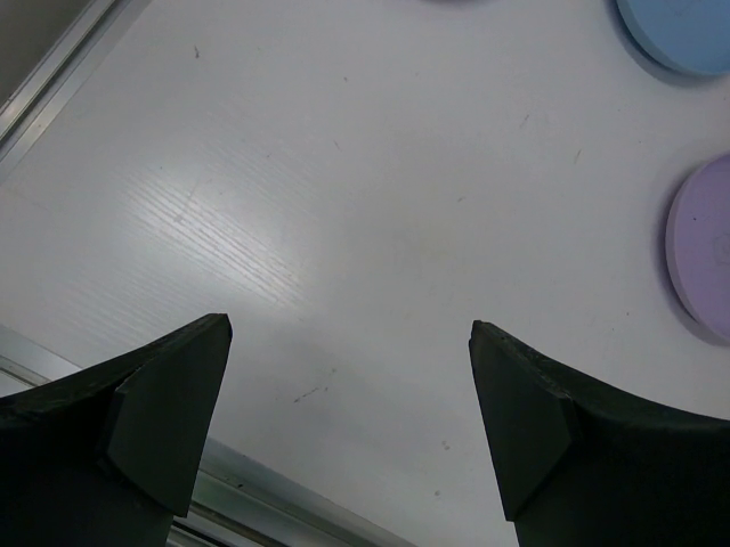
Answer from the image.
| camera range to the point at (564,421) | 77 mm |
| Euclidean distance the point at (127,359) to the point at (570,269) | 402 mm |
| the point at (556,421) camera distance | 81 mm |
